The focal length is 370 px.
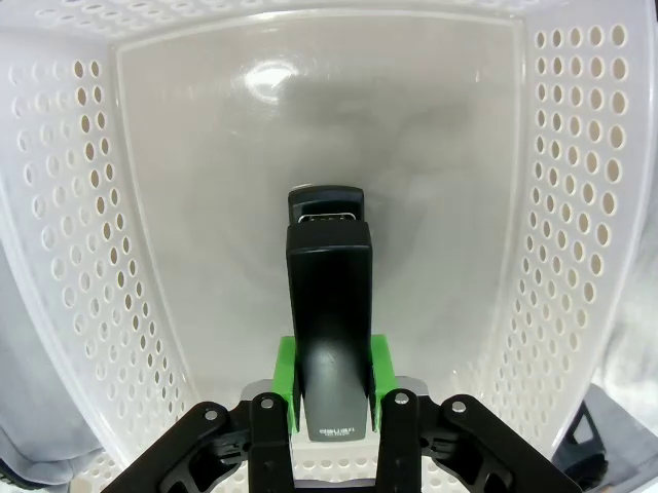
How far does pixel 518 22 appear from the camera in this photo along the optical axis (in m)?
0.13

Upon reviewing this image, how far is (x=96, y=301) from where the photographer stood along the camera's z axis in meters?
0.13

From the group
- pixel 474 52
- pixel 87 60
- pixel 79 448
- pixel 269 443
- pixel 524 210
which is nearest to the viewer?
pixel 269 443

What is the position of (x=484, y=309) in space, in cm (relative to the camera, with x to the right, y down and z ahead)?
(8.4, 3.1, 19.0)

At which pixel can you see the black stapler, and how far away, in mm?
(329, 308), 117 mm

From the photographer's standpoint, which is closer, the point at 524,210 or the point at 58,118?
the point at 58,118

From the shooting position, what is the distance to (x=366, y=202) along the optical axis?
6.46 inches

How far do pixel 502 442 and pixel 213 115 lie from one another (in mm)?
157

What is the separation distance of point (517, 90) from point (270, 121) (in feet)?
0.36

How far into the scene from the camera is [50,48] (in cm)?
9.1

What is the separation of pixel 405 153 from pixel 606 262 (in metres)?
0.09

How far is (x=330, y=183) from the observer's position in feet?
0.52

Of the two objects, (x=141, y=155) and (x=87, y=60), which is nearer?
(x=87, y=60)

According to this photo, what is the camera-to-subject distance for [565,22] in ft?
0.33

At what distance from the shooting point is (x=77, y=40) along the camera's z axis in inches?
4.07

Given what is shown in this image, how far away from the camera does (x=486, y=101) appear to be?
14.5 cm

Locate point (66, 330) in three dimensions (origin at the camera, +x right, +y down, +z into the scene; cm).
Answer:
(-10.1, 2.9, 11.4)

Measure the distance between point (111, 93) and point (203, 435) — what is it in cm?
14.3
